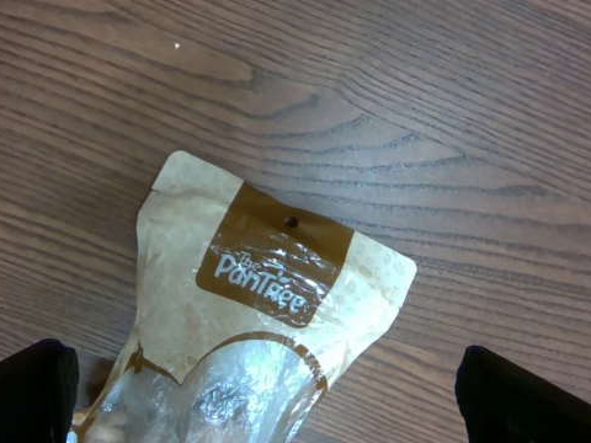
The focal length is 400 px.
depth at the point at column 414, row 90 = 23.4 cm
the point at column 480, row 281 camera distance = 25.2 cm
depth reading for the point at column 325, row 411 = 25.4 cm
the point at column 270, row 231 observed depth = 21.4 cm
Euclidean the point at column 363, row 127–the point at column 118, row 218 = 15.2 cm
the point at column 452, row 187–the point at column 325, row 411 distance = 15.9 cm
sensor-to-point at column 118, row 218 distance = 22.6 cm
